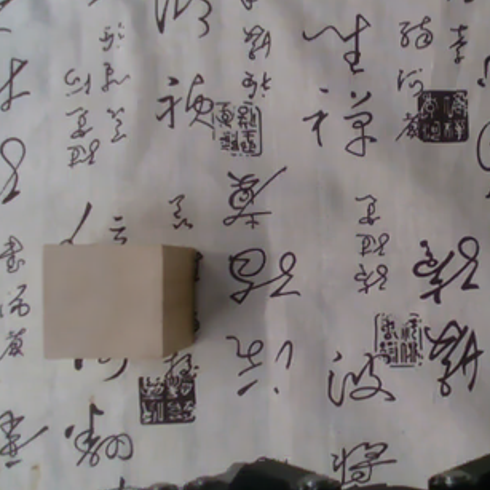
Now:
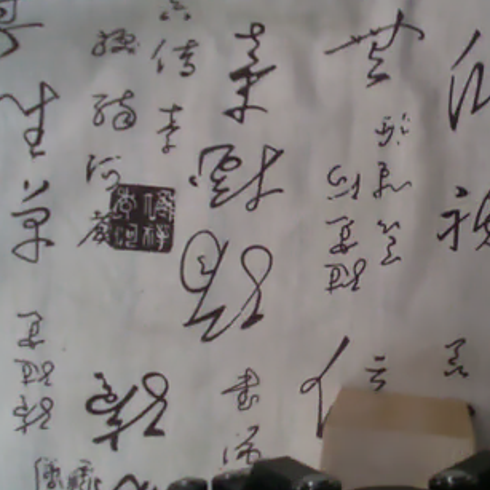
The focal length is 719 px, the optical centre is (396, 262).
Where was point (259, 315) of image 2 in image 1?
[16, 191]
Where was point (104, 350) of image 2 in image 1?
out of view
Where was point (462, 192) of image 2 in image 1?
[173, 81]
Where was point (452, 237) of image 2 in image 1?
[169, 117]
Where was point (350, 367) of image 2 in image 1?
[96, 229]
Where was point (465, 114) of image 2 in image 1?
[169, 19]
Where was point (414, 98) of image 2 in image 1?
[125, 9]
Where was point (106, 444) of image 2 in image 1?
out of view
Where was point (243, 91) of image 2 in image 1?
out of view
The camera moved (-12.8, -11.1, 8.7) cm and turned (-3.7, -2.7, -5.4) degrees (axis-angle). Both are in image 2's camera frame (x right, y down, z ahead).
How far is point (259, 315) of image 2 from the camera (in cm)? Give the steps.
Same point in image 1: (16, 191)
Lens distortion: small
With the camera's turn undone = (16, 191) rotated by (3.7, 2.7, 5.4) degrees = (65, 112)
Shift in y = 112 - 315 = -203 px
Pixels from centre = 112 - 262 = -150 px
Depth = (focal length * move down - pixels from centre * move ahead) / shift = (719 * (-11.1) - (-150) * 8.7) / (-203) = (-7980.9 - (-1305)) / (-203) = -6675.9 / (-203) = 32.9 cm
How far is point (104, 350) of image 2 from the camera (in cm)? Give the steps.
Same point in image 1: out of view, so can't triangulate
Depth ≈ 33.7 cm
